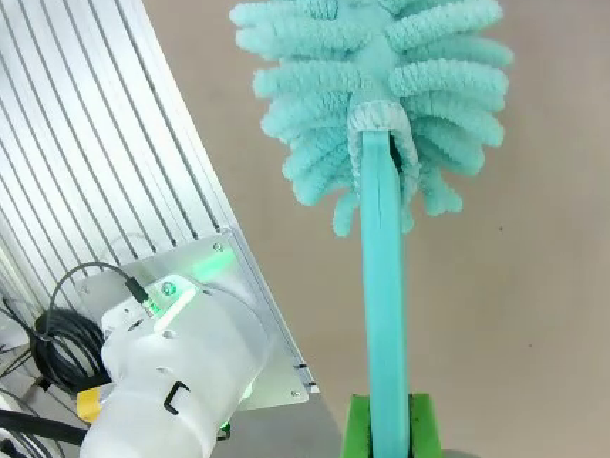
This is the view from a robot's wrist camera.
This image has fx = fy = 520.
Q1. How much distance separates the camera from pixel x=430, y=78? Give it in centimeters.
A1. 12.3cm

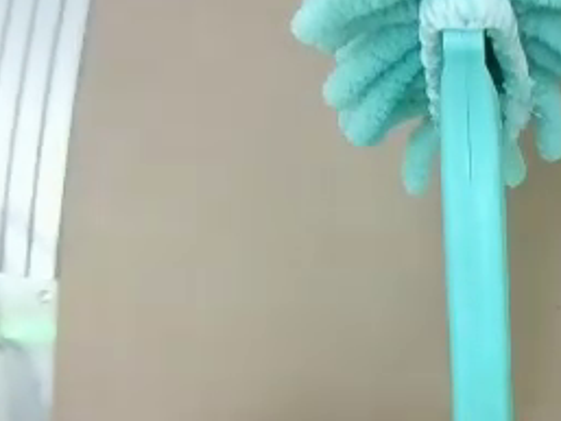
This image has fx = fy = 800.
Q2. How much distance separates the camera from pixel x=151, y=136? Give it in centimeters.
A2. 45.5cm

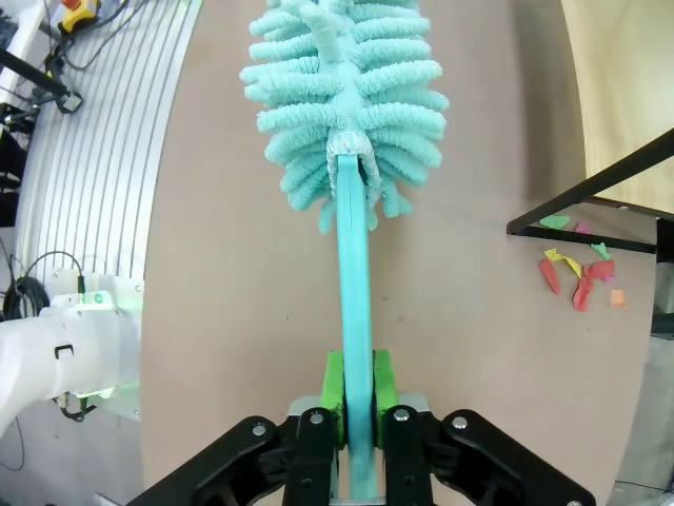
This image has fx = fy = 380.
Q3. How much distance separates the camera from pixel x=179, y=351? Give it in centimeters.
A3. 42.2cm

